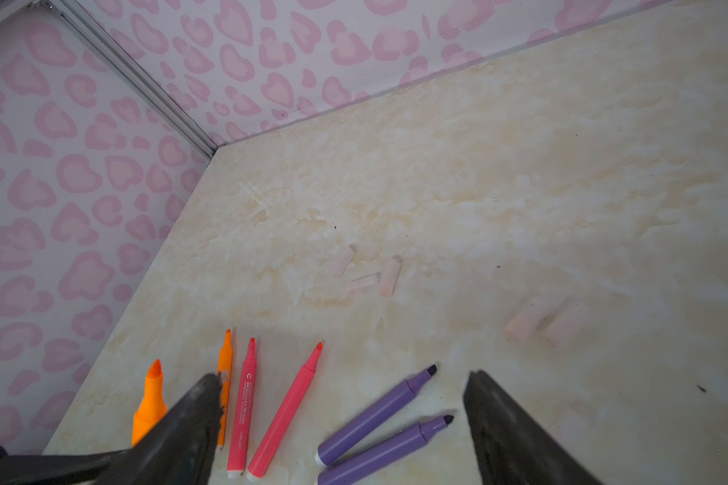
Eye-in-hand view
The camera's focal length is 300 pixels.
### Turn the image upside down: which of the pink-red pen near column 235, row 467 or the orange pen near column 226, row 354 would now appear higher?
the pink-red pen

### If a perception system reported the pink-red pen near column 235, row 467's side relative to the gripper in the camera view with left and right swapped by a bug, which side would it report, left or right?
right

### Which side, left or right, should the arm veer to deliberately nudge the orange pen near column 226, row 354?
left

### Which of the image's two halves, right or left, should you print if you want the orange pen near column 226, row 354 out of the print?
right

